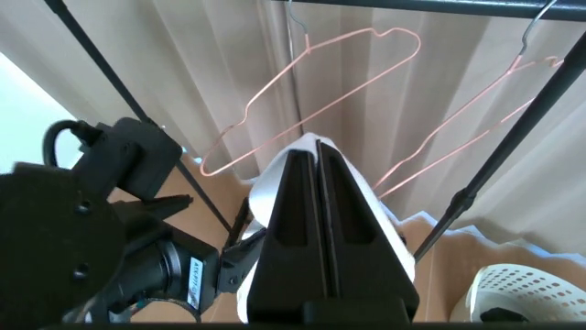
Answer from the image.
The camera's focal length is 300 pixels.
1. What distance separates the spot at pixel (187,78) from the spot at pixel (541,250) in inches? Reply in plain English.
approx 60.0 inches
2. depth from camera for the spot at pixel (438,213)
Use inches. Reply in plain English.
I'd say 49.4 inches.
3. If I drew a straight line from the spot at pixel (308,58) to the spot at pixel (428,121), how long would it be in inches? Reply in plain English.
Around 14.5 inches.
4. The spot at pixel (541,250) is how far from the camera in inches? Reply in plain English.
Estimated at 47.9 inches.
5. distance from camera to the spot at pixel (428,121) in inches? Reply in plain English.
31.8 inches.
